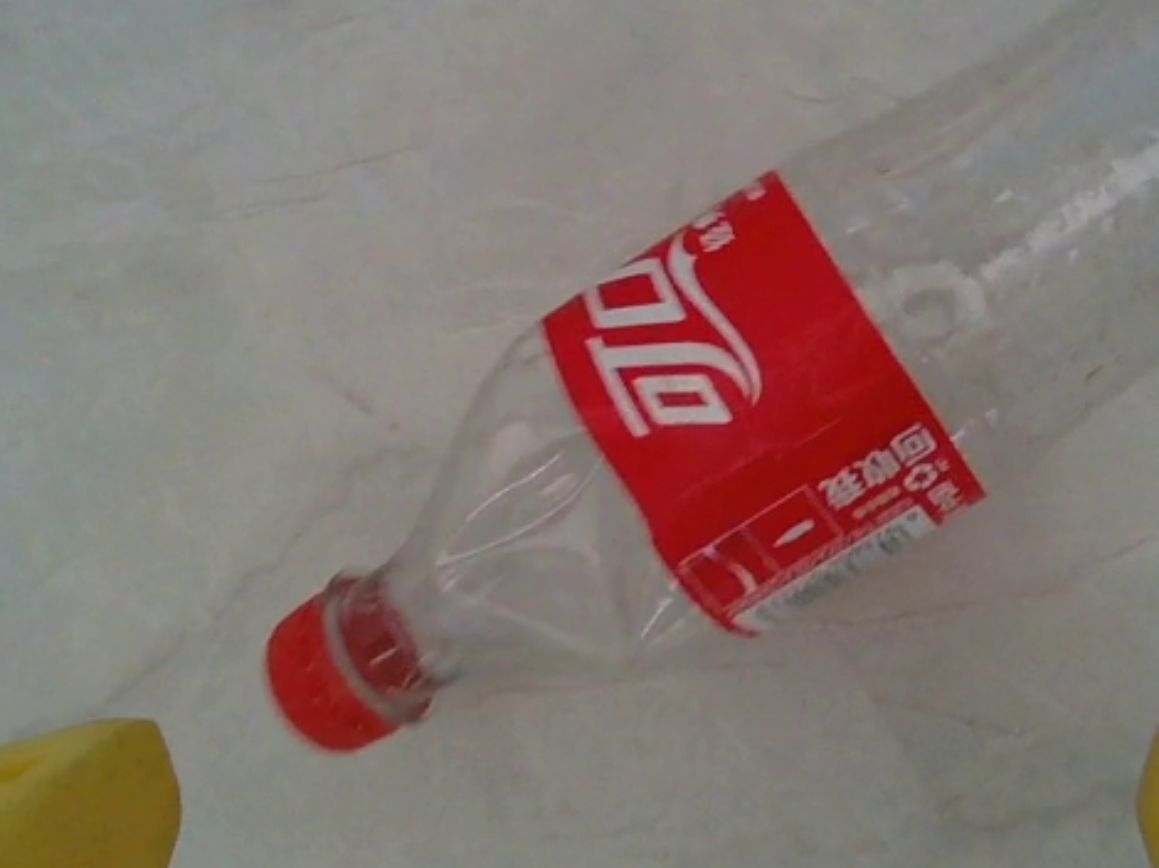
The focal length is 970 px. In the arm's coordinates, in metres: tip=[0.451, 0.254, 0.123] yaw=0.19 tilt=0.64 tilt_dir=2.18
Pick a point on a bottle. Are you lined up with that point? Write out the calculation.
Bottle: at (859, 346)
Spot straight below the gripper: (807, 638)
Offset right in the image ≈ 0.017 m
Offset up in the image ≈ 0.047 m
Image right, in the arm's axes = (cos(yaw), sin(yaw)) = (cos(0.19), sin(0.19)) = (0.982, 0.189)
Image up, in the arm's axes = (-sin(yaw), cos(yaw)) = (-0.189, 0.982)
Move = offset right × image right + offset up × image up = 0.017 × (0.982, 0.189) + 0.047 × (-0.189, 0.982) = (0.008, 0.049) m
Target = tip + move = (0.451, 0.254) + (0.008, 0.049) = (0.459, 0.303) m
Distance to move = √(0.008² + 0.049²) = 0.050 m
Lined up (within 0.02 m)? 0.050 ≥ 0.02, so no
